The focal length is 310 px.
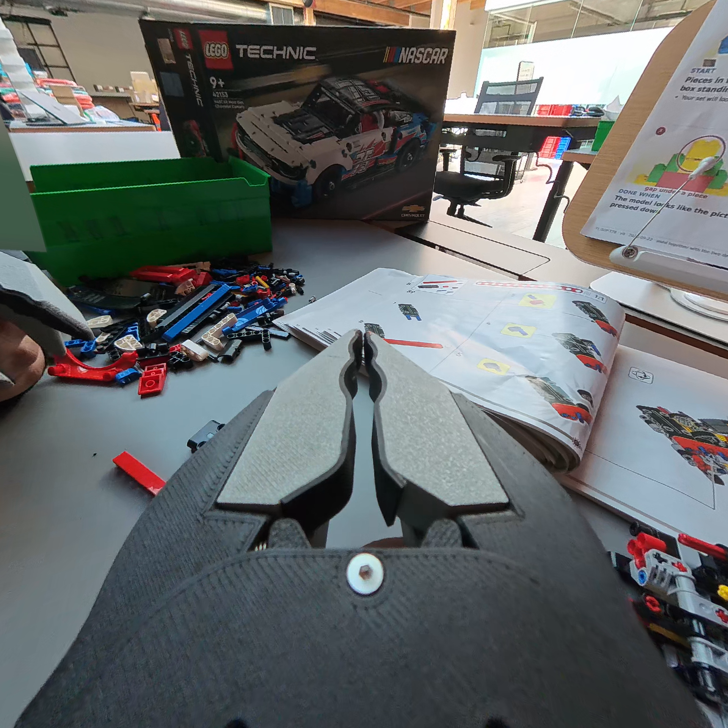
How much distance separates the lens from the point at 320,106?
0.501m

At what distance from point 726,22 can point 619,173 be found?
0.410ft

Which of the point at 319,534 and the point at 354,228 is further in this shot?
the point at 354,228

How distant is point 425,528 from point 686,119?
17.16 inches

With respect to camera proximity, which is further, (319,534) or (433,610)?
(319,534)

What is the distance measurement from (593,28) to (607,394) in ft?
24.180

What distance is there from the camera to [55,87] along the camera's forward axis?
113.35 inches

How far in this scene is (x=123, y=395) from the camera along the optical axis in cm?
24.2

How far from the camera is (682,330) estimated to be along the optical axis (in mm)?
329

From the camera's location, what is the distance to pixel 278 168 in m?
0.556

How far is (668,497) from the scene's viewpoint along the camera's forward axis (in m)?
0.181

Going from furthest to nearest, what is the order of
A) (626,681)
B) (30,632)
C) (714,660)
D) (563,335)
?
(563,335), (30,632), (714,660), (626,681)

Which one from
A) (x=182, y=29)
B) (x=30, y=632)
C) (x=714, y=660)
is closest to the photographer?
(x=714, y=660)

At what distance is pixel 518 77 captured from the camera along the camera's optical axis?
3323 millimetres

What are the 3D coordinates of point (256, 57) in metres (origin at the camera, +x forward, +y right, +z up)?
(0.461, -0.162, 0.462)

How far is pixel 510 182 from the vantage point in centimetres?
211.2

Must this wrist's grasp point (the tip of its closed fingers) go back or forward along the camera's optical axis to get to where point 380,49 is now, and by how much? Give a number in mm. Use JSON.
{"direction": "forward", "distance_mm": 305}

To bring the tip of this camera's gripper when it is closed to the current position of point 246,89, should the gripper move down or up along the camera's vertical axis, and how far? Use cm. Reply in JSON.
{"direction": "up", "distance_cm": 42.0}

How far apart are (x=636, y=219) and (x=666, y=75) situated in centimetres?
13.1

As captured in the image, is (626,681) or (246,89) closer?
(626,681)

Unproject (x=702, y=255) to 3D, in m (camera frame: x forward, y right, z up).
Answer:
(0.271, 0.300, 0.096)

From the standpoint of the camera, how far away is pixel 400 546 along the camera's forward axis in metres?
0.162

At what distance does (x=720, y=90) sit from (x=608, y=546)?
0.396 m

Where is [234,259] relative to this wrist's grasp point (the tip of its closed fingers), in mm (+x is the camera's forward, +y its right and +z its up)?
(284, -185, 135)

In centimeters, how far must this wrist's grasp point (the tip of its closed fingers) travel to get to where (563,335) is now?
18.6

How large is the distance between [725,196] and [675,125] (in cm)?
8.1

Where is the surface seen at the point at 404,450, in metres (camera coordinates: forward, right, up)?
(0.076, 0.010, -0.022)
